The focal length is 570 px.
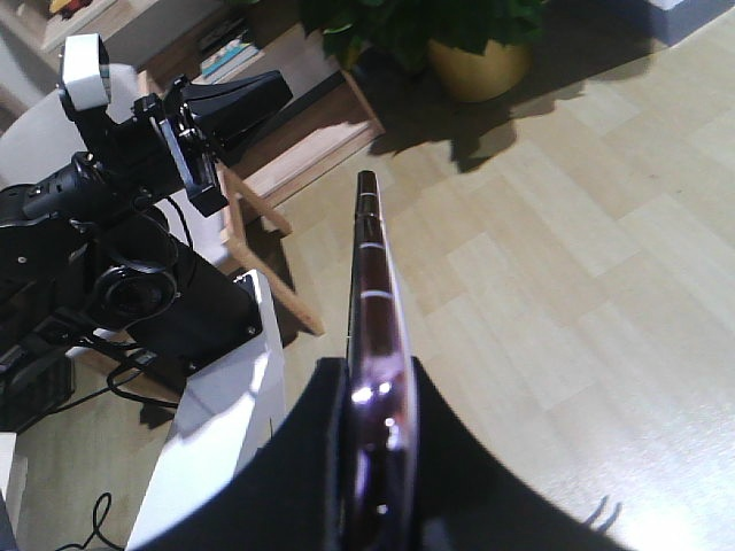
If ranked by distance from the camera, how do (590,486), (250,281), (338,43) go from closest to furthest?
(250,281) < (590,486) < (338,43)

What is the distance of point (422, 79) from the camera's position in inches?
78.78

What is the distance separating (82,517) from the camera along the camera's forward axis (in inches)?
63.94

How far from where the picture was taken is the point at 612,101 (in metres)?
1.550

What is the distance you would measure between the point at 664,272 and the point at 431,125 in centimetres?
88.4

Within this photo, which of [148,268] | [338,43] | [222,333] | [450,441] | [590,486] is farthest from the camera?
[338,43]

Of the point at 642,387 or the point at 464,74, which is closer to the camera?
the point at 642,387

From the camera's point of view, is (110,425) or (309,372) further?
(110,425)

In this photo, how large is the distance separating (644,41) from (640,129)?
1.092 ft

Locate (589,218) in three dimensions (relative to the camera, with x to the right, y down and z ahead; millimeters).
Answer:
(530, -94, 1384)

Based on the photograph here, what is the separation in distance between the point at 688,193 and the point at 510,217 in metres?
0.405

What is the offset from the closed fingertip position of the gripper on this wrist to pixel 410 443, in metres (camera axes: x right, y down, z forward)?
(0.006, -0.003, -0.039)

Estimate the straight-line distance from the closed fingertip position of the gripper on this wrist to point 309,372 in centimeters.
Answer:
144.8

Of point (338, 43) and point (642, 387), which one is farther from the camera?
point (338, 43)

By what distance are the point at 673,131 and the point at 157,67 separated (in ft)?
4.893

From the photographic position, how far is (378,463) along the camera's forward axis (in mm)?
75

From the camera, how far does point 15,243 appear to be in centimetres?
39.7

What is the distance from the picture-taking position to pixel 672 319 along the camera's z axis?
1.163 metres

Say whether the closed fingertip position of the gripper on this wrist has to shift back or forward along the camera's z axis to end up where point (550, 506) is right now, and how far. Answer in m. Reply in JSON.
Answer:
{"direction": "back", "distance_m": 0.054}

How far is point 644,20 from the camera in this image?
1592 millimetres

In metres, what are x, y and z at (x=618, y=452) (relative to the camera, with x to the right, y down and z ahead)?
(0.464, 0.368, 1.077)

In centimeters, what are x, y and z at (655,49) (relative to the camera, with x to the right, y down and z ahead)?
(78.3, -57.3, 158.1)

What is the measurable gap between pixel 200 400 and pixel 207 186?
28.1cm

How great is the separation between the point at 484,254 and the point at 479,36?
54.3 cm

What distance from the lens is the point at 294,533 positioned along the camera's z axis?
5.9 centimetres

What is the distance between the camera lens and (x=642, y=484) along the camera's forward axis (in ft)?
3.383

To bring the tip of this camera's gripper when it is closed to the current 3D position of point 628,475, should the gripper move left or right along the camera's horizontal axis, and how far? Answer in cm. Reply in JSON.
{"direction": "right", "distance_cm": 47.1}
